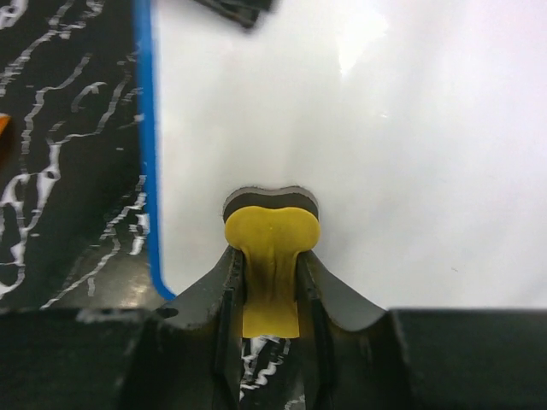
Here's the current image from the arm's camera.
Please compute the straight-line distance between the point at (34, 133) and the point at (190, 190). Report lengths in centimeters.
The distance separating the point at (34, 133) and the point at (190, 190) is roughly 14.0 centimeters.
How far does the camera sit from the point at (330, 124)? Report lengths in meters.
The camera is separated from the point at (330, 124) by 0.131 meters.
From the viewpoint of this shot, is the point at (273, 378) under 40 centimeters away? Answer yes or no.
yes
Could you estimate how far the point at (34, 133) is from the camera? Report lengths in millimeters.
The distance from the camera to the point at (34, 133) is 211 millimeters.
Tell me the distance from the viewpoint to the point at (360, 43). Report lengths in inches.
The distance from the camera to the point at (360, 43) is 4.6 inches.
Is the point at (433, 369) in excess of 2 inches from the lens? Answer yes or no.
no
